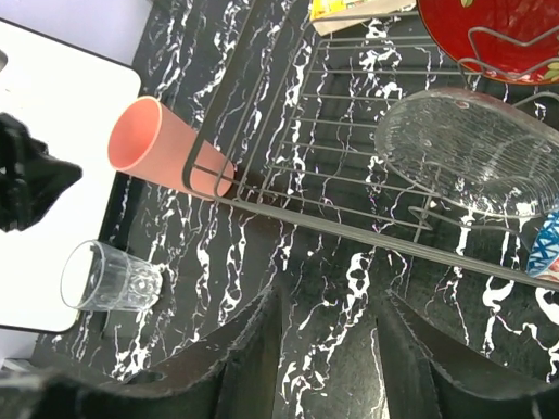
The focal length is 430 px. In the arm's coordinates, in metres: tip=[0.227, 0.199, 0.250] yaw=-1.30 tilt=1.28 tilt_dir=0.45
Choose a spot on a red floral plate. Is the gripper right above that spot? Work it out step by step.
Red floral plate: pixel (520, 9)
Spot straight below the gripper: (481, 357)
Error right in the image ≈ 0.081 m
Error up in the image ≈ 0.242 m
Image right, in the arm's axes = (cos(yaw), sin(yaw)) = (cos(-1.30), sin(-1.30)) = (0.267, -0.964)
Image up, in the arm's axes = (-sin(yaw), cos(yaw)) = (0.964, 0.267)
Move = error right · image right + error up · image up = 0.081 · (0.267, -0.964) + 0.242 · (0.964, 0.267) = (0.255, -0.013) m
Goal = tip + move = (0.227, 0.199) + (0.255, -0.013) = (0.482, 0.186) m
Length of the move = √(0.255² + (-0.013)²) = 0.255 m
Lined up (within 0.02 m)? 0.255 ≥ 0.02, so no
